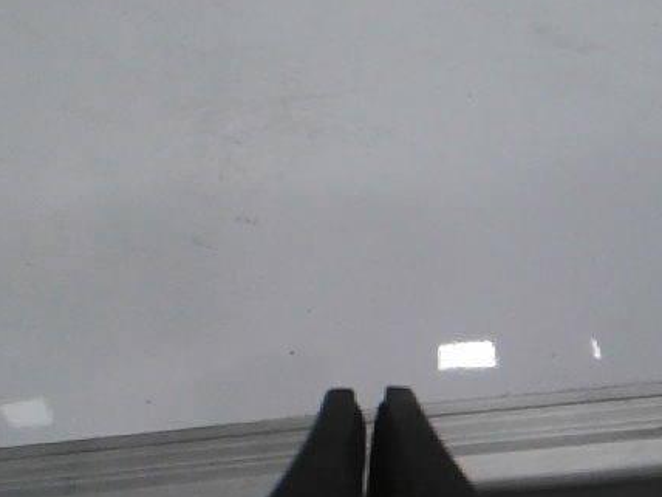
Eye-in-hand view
Is it point (189, 240) or point (353, 412) that's closer to the camera?
(A) point (353, 412)
(B) point (189, 240)
A

Any idea how far the edge strip at (568, 420) is from point (228, 398)?
(A) 3.0 inches
(B) 1.8 inches
(C) 1.1 inches
(D) 0.7 inches
A

What depth does the camera see the edge strip at (568, 420) at?
(A) 6.7 inches
(B) 3.2 inches
A

From this vantage point, how far off is point (53, 301)?
(A) 1.7 inches
(B) 14.5 inches
(C) 7.1 inches
(D) 3.5 inches
C

Point (433, 28) is how far from the camera?
(A) 7.3 inches
(B) 5.1 inches
A

Tell me the distance from the camera to point (574, 254).
(A) 3.4 inches
(B) 6.9 inches
(C) 28.4 inches
(D) 14.0 inches
B

